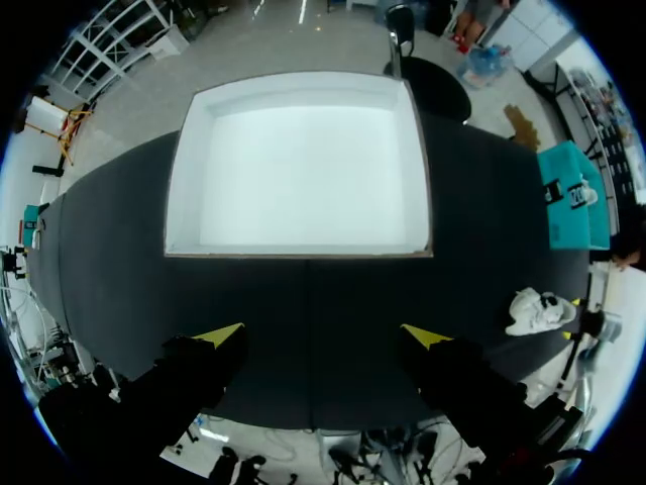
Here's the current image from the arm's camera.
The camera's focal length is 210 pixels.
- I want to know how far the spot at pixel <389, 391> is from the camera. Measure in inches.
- Approx. 13.8 inches.
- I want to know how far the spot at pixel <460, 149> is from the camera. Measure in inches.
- Approx. 13.8 inches.
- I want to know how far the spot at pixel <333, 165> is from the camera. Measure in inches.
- Approx. 13.9 inches.
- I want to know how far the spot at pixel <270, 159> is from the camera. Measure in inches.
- Approx. 13.9 inches.
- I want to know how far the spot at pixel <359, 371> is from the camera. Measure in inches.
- Approx. 13.8 inches.
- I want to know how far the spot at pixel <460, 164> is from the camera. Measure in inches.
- Approx. 13.8 inches.
